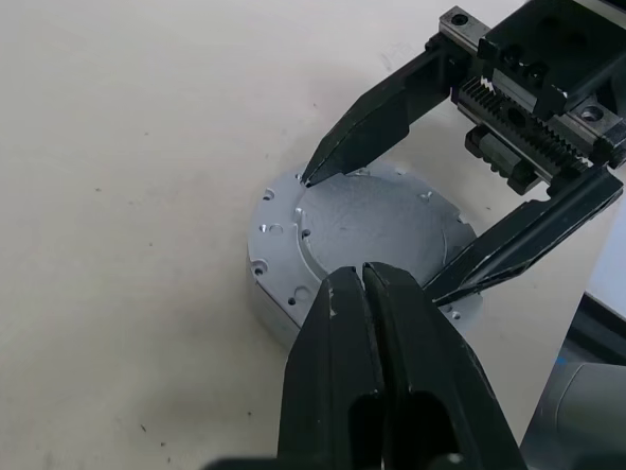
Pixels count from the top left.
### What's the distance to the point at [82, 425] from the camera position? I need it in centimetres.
13.3cm

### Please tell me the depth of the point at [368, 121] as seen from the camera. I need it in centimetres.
15.9cm

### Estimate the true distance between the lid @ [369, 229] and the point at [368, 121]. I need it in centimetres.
4.2cm

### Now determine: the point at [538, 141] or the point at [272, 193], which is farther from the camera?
The point at [272, 193]

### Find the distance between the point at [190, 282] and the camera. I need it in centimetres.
16.6cm

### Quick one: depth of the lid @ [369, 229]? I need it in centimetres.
15.5cm

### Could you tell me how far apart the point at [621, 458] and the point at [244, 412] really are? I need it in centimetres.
11.9cm

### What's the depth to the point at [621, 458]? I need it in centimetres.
4.9cm

